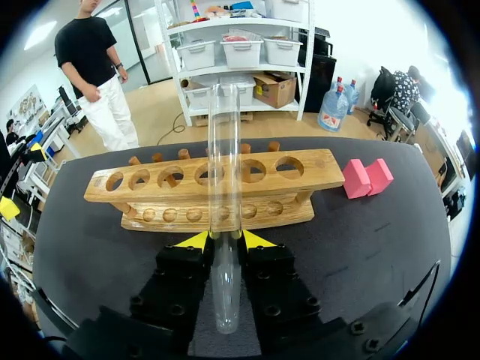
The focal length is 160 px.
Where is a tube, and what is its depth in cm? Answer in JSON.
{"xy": [219, 148], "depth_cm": 9.2}
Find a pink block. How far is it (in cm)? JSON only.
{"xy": [357, 181], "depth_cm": 15.8}
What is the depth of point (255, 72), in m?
1.286
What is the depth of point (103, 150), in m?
1.519
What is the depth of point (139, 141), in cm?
151.2
